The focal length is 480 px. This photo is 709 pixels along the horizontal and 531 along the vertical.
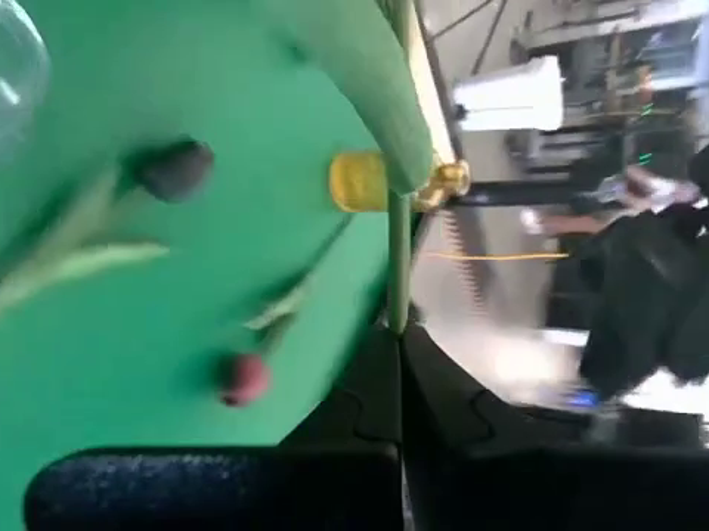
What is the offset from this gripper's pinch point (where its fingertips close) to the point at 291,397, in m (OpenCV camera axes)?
(-0.068, 0.104, 0.335)

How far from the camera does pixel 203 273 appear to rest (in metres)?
0.349

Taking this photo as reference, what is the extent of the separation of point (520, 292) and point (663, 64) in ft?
7.535

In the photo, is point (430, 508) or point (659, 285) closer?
point (430, 508)

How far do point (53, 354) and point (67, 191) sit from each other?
9.1cm

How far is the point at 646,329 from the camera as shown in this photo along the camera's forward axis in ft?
0.504

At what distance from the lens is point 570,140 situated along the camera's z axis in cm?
411.3

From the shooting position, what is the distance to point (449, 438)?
2.46 inches

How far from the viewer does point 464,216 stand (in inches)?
131.64

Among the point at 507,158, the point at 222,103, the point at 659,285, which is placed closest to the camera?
the point at 659,285

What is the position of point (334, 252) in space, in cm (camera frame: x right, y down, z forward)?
(-2.1, -1.3, 49.9)

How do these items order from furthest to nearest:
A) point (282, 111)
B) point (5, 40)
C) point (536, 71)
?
point (536, 71)
point (282, 111)
point (5, 40)

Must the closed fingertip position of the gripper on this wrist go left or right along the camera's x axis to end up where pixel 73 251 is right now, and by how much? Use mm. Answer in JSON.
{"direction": "left", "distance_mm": 164}

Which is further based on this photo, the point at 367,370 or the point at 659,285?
the point at 659,285

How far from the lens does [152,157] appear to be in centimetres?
30.9

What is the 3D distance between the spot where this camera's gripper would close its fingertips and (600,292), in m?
0.092

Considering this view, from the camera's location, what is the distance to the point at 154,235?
313 millimetres

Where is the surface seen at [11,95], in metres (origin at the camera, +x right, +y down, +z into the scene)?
(-0.102, -0.050, 0.139)

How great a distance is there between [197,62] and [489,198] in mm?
2470

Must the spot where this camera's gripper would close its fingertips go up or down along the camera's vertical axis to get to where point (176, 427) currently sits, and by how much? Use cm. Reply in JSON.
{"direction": "down", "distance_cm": 9.4}

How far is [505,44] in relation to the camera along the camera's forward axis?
4.003 meters

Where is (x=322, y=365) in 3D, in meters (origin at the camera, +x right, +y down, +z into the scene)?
(-0.032, 0.102, 0.486)

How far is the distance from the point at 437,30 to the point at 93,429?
315.8 centimetres

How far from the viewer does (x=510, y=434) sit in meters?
0.061

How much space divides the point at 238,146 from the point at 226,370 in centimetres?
17.5

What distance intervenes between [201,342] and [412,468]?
0.960 ft

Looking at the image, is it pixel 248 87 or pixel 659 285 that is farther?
pixel 248 87
